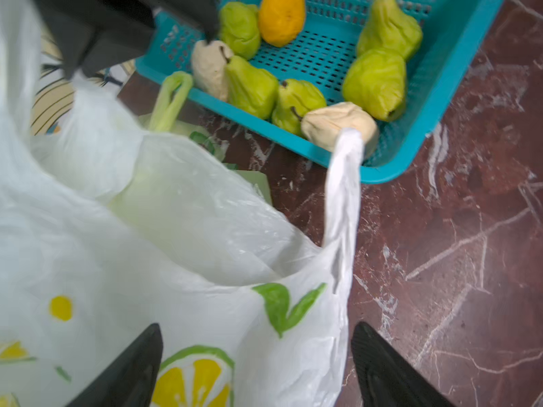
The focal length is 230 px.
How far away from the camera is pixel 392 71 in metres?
0.253

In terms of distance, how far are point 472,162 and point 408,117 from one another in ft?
0.415

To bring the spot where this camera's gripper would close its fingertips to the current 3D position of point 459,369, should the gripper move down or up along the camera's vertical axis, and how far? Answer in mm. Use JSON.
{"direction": "down", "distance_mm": 106}

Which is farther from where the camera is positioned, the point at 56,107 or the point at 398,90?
the point at 56,107

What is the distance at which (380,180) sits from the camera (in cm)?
19.4

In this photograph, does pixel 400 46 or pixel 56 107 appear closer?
pixel 400 46

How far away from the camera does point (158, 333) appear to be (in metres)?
0.089

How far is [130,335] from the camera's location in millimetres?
145

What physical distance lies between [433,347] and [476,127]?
0.244 metres

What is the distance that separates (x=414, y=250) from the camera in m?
0.274

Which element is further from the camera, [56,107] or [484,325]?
[56,107]

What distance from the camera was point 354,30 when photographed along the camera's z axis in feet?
1.148

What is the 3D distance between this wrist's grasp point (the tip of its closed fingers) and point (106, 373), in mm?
53

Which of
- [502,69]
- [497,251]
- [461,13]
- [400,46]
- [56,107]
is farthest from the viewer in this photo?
[56,107]

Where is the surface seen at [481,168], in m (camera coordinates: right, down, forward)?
(0.242, -0.039, 0.280)

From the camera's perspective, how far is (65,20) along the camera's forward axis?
0.296 ft

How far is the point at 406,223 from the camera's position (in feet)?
0.925

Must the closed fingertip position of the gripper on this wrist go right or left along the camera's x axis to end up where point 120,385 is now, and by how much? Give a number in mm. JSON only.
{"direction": "left", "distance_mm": 38}

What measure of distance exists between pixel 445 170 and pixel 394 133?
10.3 cm

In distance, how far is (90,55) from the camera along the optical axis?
111 millimetres

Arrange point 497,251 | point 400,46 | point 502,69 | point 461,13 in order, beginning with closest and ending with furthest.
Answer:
point 461,13 < point 497,251 < point 400,46 < point 502,69

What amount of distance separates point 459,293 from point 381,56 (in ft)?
0.840

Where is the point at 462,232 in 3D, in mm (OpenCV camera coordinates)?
(212, 30, 269)

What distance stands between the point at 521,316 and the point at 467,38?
25.3 cm

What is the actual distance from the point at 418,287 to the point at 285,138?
213 mm

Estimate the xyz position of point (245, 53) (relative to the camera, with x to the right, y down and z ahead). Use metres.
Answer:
(-0.041, -0.220, 0.354)

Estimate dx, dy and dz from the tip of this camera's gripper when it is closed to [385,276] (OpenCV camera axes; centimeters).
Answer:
(13.6, 2.9, 17.8)
